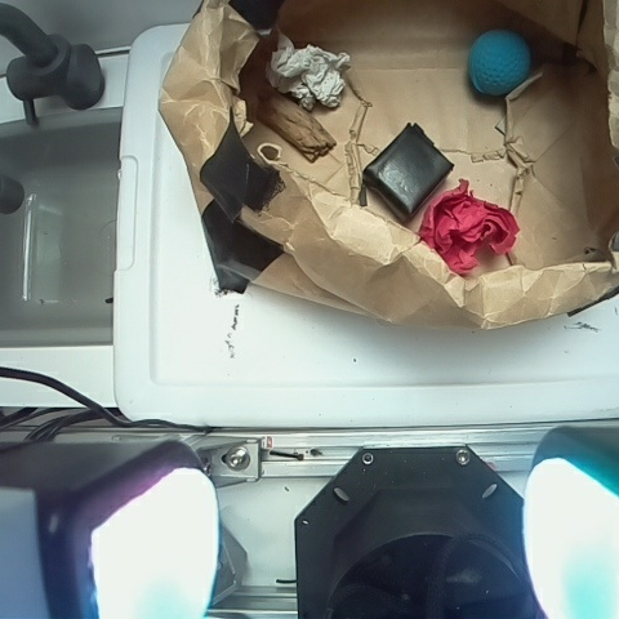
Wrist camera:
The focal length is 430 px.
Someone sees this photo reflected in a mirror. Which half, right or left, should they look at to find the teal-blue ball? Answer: left
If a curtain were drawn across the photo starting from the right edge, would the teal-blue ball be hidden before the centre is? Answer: yes
